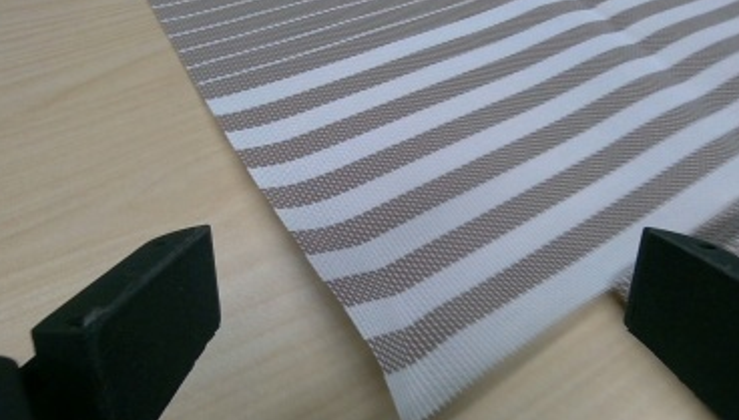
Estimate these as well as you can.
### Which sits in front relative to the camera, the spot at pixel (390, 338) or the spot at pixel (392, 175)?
spot at pixel (390, 338)

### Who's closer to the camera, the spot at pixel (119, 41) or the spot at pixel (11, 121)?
spot at pixel (11, 121)

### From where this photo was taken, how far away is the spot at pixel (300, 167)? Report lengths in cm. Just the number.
17.6

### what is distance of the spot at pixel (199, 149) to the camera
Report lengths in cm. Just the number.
17.9

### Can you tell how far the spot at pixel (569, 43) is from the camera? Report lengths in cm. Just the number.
23.3

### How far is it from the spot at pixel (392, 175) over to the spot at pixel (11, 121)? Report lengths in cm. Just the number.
15.8

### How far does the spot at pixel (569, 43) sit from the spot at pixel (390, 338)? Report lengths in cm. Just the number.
19.1

